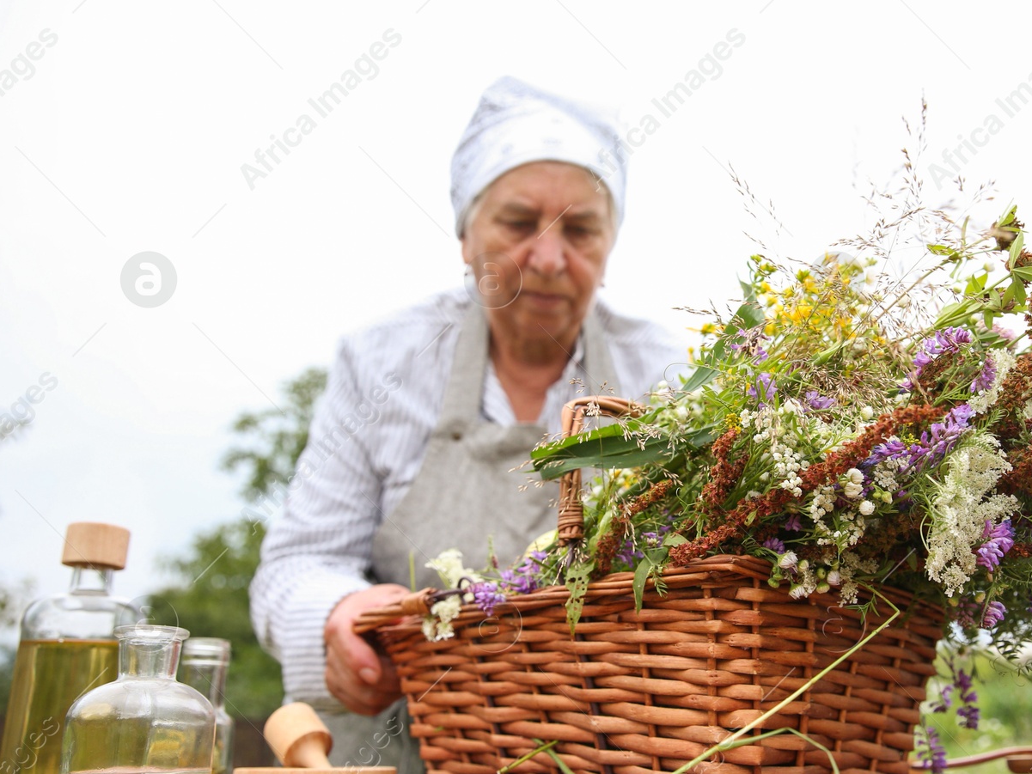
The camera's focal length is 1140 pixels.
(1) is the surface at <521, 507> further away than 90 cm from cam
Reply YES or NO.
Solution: YES
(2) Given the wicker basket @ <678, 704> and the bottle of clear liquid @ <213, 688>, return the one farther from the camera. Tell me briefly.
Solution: The more distant is the bottle of clear liquid.
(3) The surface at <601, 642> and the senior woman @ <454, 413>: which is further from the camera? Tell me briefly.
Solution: That would be the senior woman @ <454, 413>.
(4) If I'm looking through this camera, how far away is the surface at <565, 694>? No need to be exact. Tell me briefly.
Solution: Its depth is about 78 cm.
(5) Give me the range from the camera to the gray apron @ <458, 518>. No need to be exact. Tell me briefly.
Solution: Around 122 cm.
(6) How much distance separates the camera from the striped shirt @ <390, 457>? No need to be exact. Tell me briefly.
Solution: That's 127 cm.
